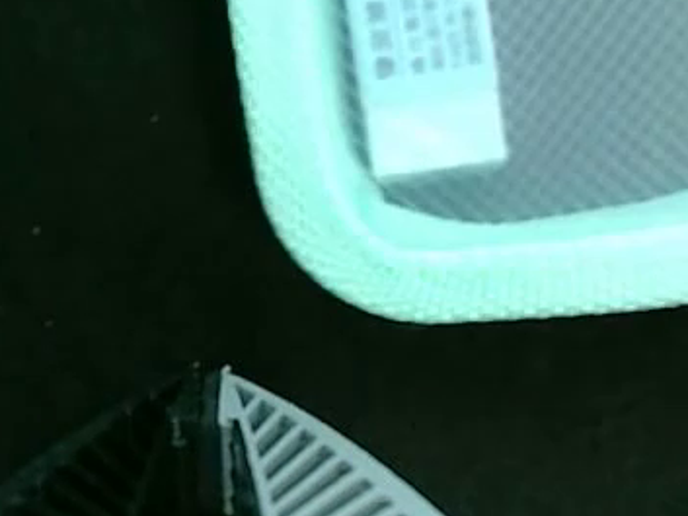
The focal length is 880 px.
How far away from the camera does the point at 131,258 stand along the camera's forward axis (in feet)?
0.495

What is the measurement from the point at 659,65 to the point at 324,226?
58 millimetres

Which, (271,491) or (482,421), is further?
(482,421)

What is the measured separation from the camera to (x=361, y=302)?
0.144 metres

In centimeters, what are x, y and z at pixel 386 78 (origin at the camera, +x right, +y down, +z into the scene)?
(0.7, -2.9, 14.2)

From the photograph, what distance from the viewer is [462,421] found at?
15.5 centimetres

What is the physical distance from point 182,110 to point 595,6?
2.70 inches

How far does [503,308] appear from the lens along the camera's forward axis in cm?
14.0

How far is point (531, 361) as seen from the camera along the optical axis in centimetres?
15.3

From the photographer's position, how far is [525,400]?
0.505 ft

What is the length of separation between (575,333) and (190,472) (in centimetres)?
7.0

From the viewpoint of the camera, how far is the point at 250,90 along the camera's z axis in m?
0.142

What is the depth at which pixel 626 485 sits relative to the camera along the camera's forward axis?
155mm

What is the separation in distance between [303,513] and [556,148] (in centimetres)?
7.4

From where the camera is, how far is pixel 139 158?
5.86 inches

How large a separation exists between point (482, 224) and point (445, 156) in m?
0.013

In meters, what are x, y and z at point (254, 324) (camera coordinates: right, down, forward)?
(-0.016, 0.011, 0.152)

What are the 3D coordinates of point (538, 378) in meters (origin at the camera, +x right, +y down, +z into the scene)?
(0.033, 0.021, 0.153)

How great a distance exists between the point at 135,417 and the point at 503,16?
8.4cm
